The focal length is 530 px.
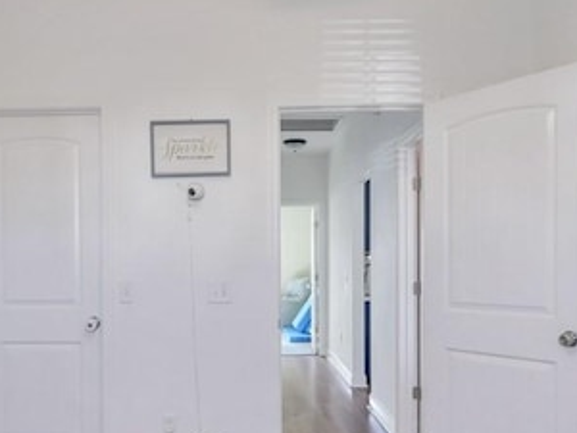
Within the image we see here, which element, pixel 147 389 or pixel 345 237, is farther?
pixel 345 237

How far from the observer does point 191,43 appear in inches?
108

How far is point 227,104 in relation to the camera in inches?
108

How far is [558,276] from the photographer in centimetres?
228

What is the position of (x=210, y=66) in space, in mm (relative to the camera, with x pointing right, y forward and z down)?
(-413, 2748, -753)

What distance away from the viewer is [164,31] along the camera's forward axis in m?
2.75

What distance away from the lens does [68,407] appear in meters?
2.61

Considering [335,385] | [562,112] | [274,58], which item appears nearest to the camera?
[562,112]

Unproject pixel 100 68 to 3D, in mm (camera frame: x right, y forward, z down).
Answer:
(-978, 2712, -754)

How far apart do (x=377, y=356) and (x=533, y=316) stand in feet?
6.78

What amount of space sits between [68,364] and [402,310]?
2.24 meters

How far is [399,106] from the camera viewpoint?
2810 mm

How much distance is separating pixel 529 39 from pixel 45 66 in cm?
246

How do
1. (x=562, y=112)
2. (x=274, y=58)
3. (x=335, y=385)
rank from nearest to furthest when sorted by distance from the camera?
(x=562, y=112) < (x=274, y=58) < (x=335, y=385)

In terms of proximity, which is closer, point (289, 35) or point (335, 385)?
point (289, 35)

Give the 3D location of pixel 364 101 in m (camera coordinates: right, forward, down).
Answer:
(0.36, 2.79, -0.57)

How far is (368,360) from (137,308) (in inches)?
118

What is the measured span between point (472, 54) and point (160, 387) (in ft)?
7.58

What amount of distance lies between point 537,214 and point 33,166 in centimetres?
245

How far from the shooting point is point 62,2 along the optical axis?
107 inches

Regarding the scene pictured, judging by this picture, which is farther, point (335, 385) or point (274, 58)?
point (335, 385)

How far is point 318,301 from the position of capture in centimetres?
685

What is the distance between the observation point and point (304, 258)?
9086 millimetres
